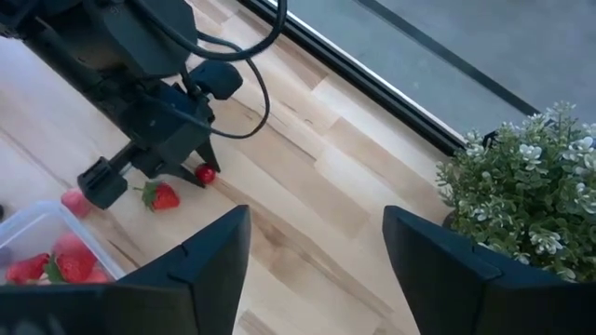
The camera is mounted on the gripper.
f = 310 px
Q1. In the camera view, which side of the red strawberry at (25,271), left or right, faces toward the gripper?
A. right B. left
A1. A. right

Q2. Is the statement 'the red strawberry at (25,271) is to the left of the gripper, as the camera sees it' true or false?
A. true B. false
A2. A. true

